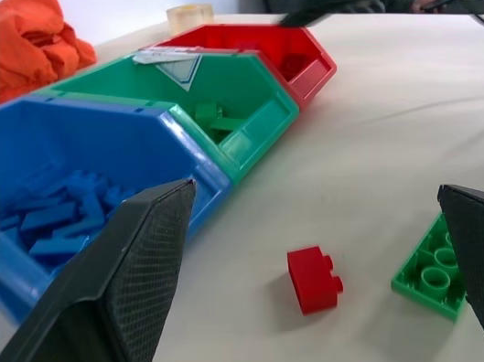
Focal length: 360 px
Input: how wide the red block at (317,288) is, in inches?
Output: 0.8in
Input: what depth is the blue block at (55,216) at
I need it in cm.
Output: 23.8cm
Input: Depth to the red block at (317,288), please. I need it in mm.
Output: 182mm
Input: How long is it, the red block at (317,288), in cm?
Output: 3.3cm
